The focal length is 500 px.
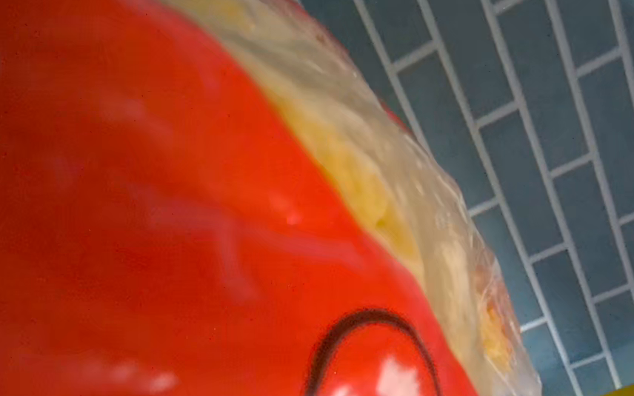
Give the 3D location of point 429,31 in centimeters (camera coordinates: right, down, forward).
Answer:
(8.5, -11.0, 38.4)

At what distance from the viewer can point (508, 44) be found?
1.223 feet

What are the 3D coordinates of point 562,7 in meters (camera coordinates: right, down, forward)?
(0.175, -0.125, 0.356)

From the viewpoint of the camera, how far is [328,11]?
1.307 feet

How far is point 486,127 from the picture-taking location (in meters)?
0.395

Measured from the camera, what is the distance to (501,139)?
15.55 inches

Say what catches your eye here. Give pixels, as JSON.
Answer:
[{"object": "red short-pasta bag", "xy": [132, 288]}]

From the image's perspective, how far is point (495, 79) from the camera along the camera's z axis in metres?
0.382

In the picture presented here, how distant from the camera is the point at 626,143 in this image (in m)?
0.370

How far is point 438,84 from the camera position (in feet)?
1.292

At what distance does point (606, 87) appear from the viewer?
0.363 meters
